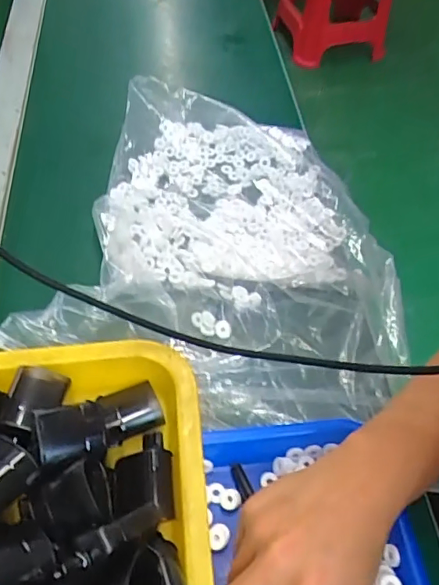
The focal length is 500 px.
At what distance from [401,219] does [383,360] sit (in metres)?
1.721

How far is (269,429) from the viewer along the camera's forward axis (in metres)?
0.372

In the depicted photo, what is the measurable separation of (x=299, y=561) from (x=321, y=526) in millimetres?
24

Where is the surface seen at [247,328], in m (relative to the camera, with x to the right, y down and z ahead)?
(0.024, 0.032, 0.443)

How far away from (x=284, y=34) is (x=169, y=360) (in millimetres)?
2170

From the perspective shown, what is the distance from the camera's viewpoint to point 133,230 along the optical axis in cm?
51.0

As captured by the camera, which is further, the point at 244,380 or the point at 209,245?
the point at 209,245

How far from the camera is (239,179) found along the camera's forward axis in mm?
562

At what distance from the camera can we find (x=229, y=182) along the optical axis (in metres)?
0.558

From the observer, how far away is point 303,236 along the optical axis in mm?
504

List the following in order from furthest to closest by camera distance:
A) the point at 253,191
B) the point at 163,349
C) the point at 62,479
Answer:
the point at 253,191 > the point at 163,349 > the point at 62,479

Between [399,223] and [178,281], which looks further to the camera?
[399,223]

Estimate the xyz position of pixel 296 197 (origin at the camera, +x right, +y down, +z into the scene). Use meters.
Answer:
(0.082, -0.101, 0.534)

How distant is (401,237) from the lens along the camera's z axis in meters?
2.033

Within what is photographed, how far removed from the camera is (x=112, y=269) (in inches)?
16.99

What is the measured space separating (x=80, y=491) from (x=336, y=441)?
0.614ft

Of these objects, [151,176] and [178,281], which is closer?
[178,281]

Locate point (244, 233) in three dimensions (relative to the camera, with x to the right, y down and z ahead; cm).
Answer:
(2.5, -6.0, 50.8)

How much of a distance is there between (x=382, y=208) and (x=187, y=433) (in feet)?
5.997

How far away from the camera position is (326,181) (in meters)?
0.522

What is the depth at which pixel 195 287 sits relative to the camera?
46.3 cm

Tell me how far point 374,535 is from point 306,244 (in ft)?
0.923

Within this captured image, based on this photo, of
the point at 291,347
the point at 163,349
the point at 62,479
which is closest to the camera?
the point at 62,479
